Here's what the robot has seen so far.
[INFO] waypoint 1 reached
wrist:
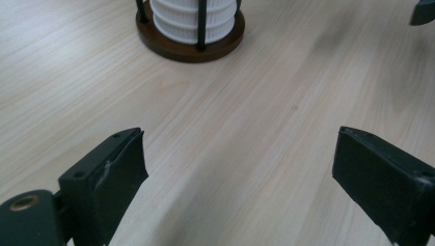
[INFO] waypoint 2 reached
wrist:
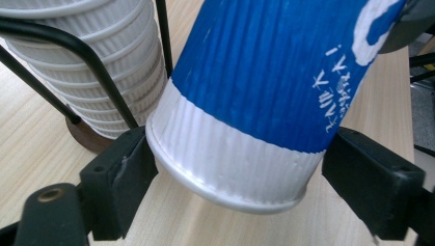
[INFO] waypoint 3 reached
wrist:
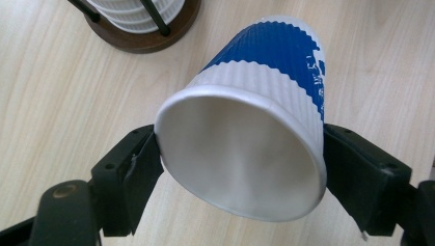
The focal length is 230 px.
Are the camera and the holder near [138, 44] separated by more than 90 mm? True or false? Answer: true
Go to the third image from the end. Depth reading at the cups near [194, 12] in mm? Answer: I'd estimate 171 mm.
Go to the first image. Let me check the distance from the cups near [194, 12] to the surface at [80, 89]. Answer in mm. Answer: Just about 107 mm.
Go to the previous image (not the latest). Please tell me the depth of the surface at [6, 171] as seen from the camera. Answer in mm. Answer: Around 183 mm.
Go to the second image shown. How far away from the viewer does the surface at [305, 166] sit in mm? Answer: About 80 mm.
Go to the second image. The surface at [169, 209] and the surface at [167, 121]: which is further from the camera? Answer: My answer is the surface at [169, 209].
